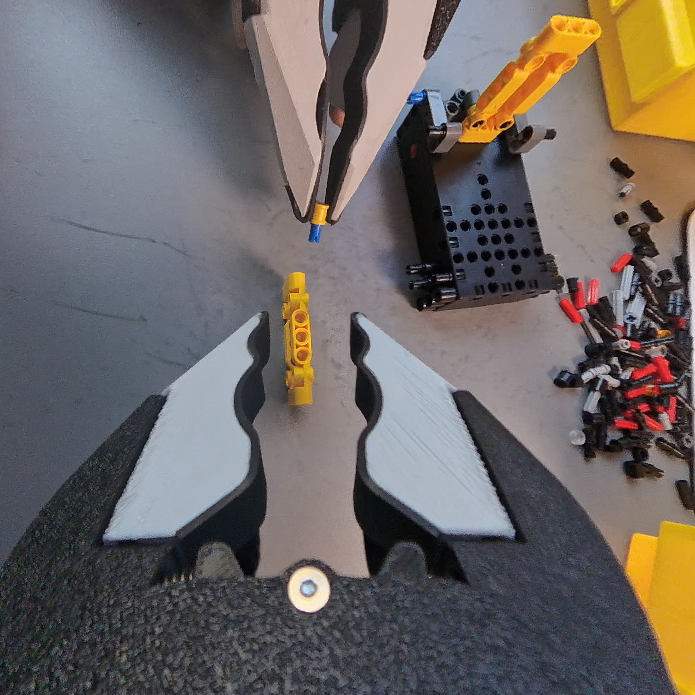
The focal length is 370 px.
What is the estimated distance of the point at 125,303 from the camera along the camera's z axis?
153 millimetres

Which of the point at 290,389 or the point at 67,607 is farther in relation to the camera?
the point at 290,389

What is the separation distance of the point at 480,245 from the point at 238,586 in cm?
18.1

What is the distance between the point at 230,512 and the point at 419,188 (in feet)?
0.603

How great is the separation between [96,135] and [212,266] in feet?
0.262

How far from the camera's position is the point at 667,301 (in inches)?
9.94

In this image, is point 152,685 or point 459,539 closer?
point 152,685

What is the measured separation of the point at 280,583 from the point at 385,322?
0.496ft

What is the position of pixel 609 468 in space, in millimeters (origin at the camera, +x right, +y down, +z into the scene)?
(146, 68, 222)

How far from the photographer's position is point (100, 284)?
150 mm

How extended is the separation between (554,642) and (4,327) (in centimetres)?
19.3

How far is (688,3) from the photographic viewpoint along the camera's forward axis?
316 millimetres

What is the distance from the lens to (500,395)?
0.207 metres

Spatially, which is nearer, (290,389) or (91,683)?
(91,683)

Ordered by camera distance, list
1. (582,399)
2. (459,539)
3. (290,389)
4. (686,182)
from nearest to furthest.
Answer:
(459,539) → (290,389) → (582,399) → (686,182)

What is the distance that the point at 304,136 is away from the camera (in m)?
0.132

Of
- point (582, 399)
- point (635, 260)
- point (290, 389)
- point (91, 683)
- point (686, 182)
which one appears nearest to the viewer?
point (91, 683)

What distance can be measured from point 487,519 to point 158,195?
0.594ft

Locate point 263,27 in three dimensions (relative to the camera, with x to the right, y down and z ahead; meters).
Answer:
(-0.027, -0.099, 0.112)

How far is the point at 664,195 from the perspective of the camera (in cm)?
27.6

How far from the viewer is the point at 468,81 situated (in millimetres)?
237

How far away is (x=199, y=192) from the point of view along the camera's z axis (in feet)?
0.562

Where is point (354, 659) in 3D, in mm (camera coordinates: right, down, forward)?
(1, 38, 45)
